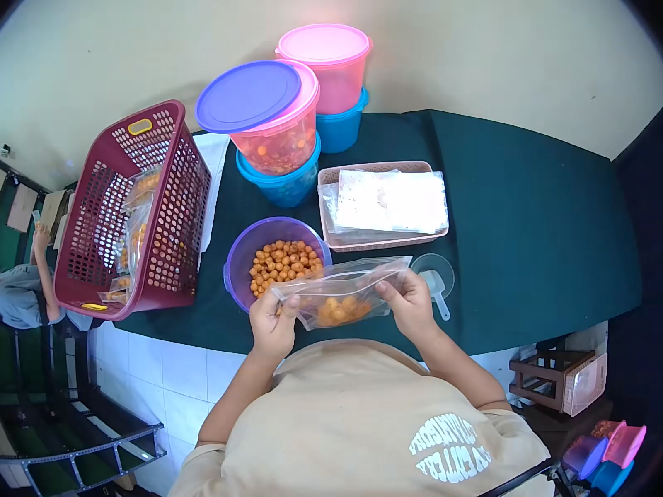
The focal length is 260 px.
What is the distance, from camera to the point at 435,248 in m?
0.647

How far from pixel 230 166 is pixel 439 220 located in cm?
66.3

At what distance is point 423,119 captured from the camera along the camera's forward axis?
0.760 m

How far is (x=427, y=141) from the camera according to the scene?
73.0cm

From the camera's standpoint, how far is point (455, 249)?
2.086 feet

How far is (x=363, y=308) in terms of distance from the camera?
0.396m

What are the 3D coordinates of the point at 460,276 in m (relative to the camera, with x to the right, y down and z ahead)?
(0.345, 0.073, 0.616)

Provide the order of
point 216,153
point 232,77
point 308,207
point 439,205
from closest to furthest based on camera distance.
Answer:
point 232,77
point 439,205
point 308,207
point 216,153

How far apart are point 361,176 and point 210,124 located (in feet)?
1.337

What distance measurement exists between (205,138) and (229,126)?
1.884ft

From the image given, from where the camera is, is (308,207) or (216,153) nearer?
(308,207)

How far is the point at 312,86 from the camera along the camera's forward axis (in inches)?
15.36

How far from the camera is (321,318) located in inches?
15.28

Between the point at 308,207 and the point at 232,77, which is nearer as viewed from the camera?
the point at 232,77

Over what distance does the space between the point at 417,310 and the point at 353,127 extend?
0.594 m

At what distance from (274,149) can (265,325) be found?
33.7 centimetres

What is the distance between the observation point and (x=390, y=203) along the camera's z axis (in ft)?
2.076

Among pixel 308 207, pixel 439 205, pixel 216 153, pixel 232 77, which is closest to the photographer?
pixel 232 77

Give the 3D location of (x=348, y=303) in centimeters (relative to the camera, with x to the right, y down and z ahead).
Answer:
(2.6, 8.2, 37.6)

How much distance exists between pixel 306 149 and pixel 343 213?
188mm

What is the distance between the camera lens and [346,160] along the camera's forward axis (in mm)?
806

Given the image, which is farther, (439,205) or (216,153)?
(216,153)

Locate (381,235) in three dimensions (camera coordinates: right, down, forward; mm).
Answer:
(130, -33, 656)
